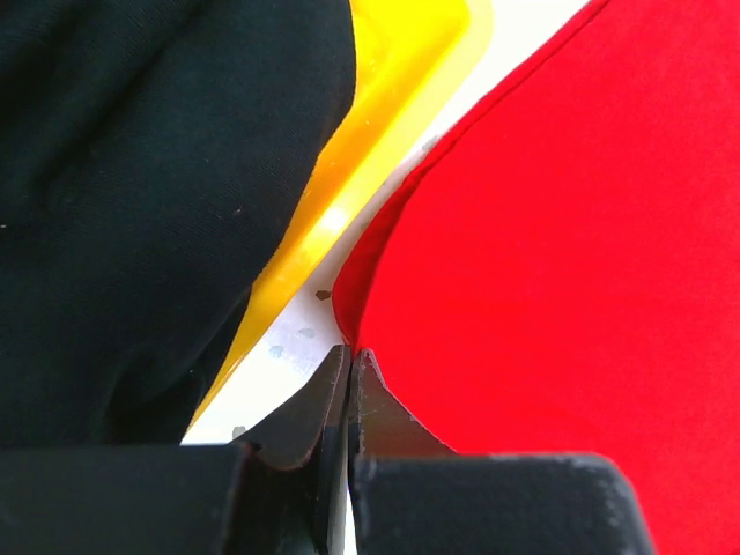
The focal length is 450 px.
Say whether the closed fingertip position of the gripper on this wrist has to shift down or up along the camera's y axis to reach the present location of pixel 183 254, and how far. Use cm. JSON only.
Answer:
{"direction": "up", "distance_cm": 3.0}

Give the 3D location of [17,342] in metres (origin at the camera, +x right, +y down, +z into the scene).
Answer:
(-0.067, 0.011, 0.082)

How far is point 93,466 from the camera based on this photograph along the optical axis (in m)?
0.033

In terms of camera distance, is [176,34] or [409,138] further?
[409,138]

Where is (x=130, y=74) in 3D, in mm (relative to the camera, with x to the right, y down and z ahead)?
(-47, -40, 85)

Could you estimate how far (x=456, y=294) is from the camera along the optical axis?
0.252m

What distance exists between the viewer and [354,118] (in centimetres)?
20.6

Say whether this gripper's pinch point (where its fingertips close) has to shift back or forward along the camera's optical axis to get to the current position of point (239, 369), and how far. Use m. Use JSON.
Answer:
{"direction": "forward", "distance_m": 0.070}

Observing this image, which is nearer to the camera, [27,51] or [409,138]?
[27,51]

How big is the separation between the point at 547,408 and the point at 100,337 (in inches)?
9.99

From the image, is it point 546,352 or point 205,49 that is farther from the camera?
point 546,352

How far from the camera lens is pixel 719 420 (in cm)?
29.1

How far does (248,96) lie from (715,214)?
0.961 ft

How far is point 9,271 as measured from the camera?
3.23 inches

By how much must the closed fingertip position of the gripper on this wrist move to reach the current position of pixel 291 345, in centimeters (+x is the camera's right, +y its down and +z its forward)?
(-3.5, 0.8, 7.8)

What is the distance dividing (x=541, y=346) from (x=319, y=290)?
137 mm

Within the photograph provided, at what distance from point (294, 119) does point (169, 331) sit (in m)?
0.056

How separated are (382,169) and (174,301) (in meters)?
0.091

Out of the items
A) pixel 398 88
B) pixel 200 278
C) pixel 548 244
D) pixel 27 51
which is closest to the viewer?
pixel 27 51

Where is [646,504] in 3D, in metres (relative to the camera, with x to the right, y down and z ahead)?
(0.174, 0.144, 0.288)

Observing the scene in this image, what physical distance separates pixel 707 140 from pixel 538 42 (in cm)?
12.0

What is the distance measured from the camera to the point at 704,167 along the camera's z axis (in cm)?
26.7

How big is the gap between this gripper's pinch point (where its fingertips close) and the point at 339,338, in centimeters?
8.8

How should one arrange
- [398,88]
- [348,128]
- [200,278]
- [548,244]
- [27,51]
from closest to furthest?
[27,51]
[200,278]
[398,88]
[348,128]
[548,244]

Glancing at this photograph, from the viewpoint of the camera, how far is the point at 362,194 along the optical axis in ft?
0.529

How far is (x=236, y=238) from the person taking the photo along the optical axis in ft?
0.328

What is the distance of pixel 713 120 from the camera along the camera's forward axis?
0.869 ft
